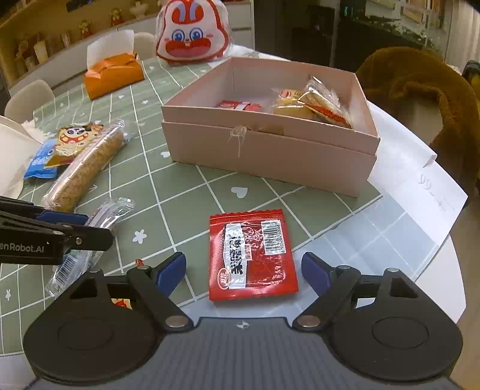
distance camera the pink cardboard box
Answer in cm. Number only.
17.6

Edge to edge, how wide is the red packet seen at (250,251)? Answer in cm. Number only.
6.1

Let me check the distance from the red packet seen at (250,251) to the red-and-white rabbit bag seen at (192,29). Answer in cm. Number only.
57.1

Which one is more distant from the lens: the red packet seen at (250,251) or the red-and-white rabbit bag?
red-and-white rabbit bag

